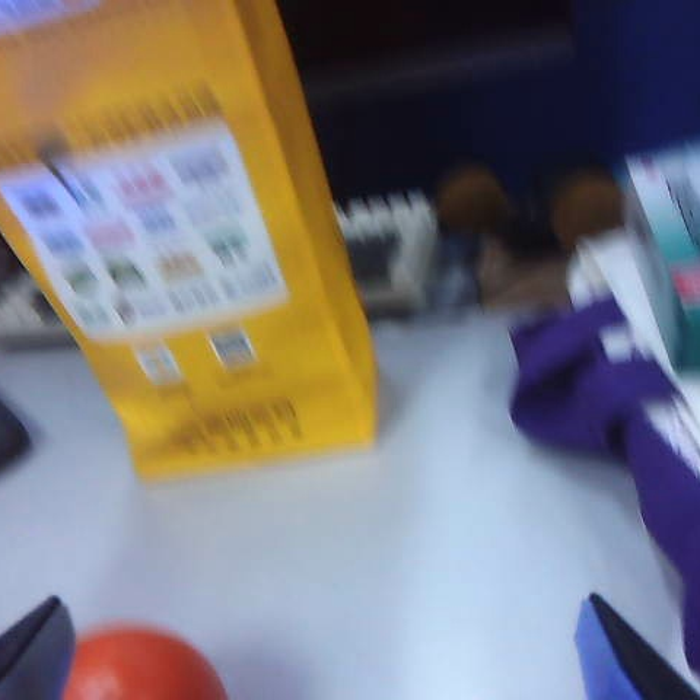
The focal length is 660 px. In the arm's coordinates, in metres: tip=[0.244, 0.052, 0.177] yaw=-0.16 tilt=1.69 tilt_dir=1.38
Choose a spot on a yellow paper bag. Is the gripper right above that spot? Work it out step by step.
Yellow paper bag: pixel (162, 247)
Spot straight below the gripper: below the picture
Gap right in the picture ≈ -0.102 m
Gap up in the picture ≈ 0.233 m
Picture right, in the arm's axes = (cos(yaw), sin(yaw)) = (cos(-0.16), sin(-0.16)) = (0.987, -0.159)
Picture up, in the arm's axes = (-sin(yaw), cos(yaw)) = (0.159, 0.987)
Move = gap right × picture right + gap up × picture up = -0.102 × (0.987, -0.159) + 0.233 × (0.159, 0.987) = (-0.064, 0.246) m
New position = tip + move = (0.244, 0.052) + (-0.064, 0.246) = (0.180, 0.298) m
Distance to move = √((-0.064)² + 0.246²) = 0.254 m
Lined up (within 0.02 m)? 0.254 ≥ 0.02, so no
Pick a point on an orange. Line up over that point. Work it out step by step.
Orange: pixel (140, 665)
Spot straight below the gripper: below the picture
Gap right in the picture ≈ -0.094 m
Gap up in the picture ≈ 0.080 m
Picture right, in the arm's axes = (cos(yaw), sin(yaw)) = (cos(-0.16), sin(-0.16)) = (0.987, -0.159)
Picture up, in the arm's axes = (-sin(yaw), cos(yaw)) = (0.159, 0.987)
Move = gap right × picture right + gap up × picture up = -0.094 × (0.987, -0.159) + 0.080 × (0.159, 0.987) = (-0.080, 0.094) m
New position = tip + move = (0.244, 0.052) + (-0.080, 0.094) = (0.164, 0.146) m
Distance to move = √((-0.080)² + 0.094²) = 0.123 m
Lined up before the move (within 0.02 m)? 0.123 ≥ 0.02, so no
